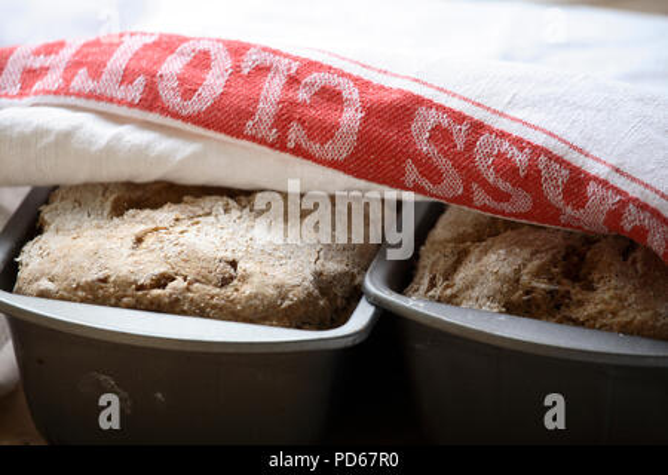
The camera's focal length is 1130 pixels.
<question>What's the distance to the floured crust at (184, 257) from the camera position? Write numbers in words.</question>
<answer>Thirty-nine centimetres.</answer>
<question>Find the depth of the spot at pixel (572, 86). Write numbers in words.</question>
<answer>Thirty-nine centimetres.</answer>
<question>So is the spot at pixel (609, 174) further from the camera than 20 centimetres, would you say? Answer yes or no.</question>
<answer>Yes.</answer>
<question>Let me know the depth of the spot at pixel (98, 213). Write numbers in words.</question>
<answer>Forty-two centimetres.</answer>
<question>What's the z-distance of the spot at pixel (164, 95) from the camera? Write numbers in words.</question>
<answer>Forty-one centimetres.</answer>
